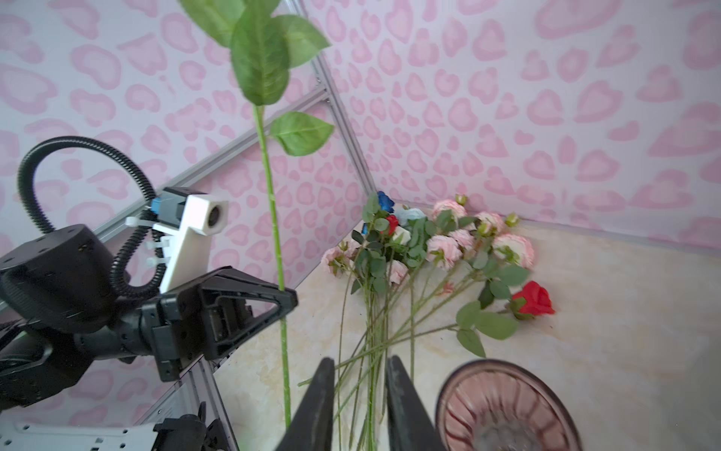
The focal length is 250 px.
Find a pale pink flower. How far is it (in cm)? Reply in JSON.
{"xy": [441, 245], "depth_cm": 55.4}
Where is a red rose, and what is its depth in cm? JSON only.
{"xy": [539, 306], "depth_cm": 41.0}
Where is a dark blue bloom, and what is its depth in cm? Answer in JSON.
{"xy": [386, 204], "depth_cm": 63.5}
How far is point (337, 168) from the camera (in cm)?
88.8
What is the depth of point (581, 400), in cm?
33.7
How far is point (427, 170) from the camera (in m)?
0.741
